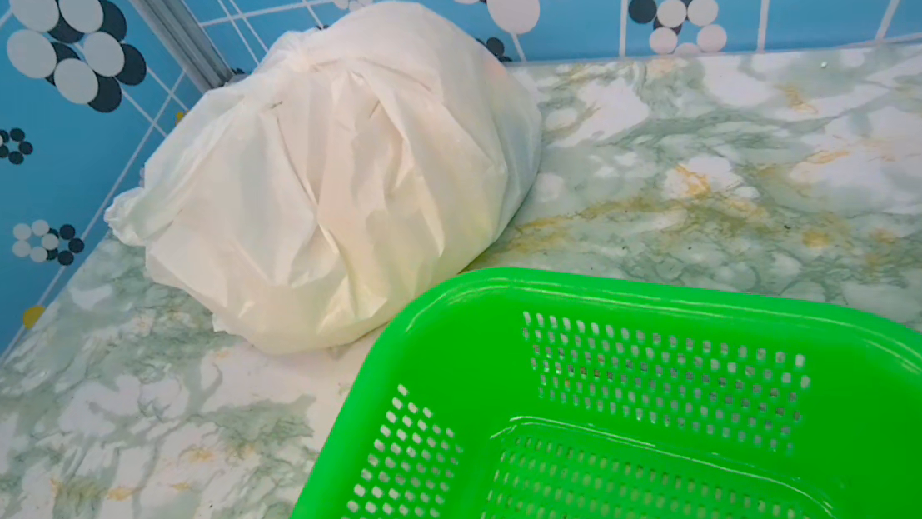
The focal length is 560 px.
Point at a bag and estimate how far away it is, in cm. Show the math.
Location: (336, 180)
Endpoints: (194, 299), (489, 50)
Size in pixels = sqrt((489 - 194)**2 + (299 - 50)**2) = 386 px
Actual size ~ 26.1 cm
Depth = focal length * actual size / size in pixels = 560 * 26.1 / 386 = 37.9 cm
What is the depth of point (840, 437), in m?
0.243
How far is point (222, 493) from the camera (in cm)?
39.2
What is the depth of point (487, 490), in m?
0.329
